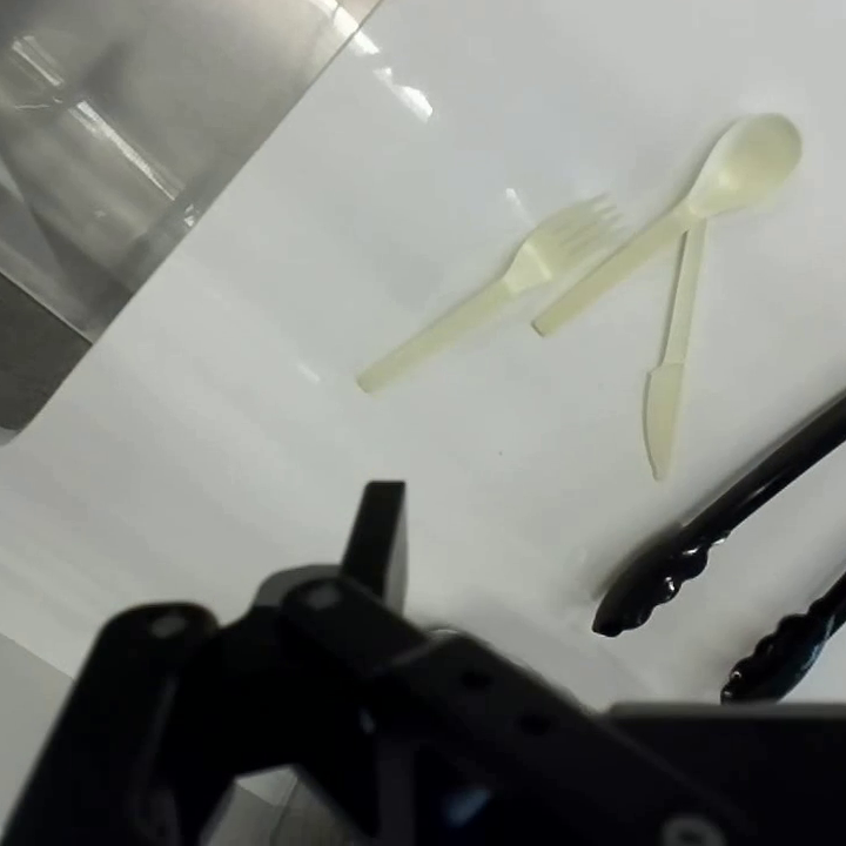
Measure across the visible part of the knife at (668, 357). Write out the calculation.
True span ≈ 12.3 cm
Edges: (652, 467), (688, 230)
Apparent span = √((688 - 652)² + (467 - 230)²) = 240 px
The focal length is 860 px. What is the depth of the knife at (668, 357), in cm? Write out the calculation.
Distance = focal length · true span / apparent span = 860 · 12.3 / 240 = 44.1 cm
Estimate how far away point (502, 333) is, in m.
0.42
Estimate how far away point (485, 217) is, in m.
0.40
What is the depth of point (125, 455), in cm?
44.1
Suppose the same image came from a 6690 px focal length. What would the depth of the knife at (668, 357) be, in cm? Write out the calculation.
Distance = focal length · true span / apparent span = 6690 · 12.3 / 240 = 342.9 cm
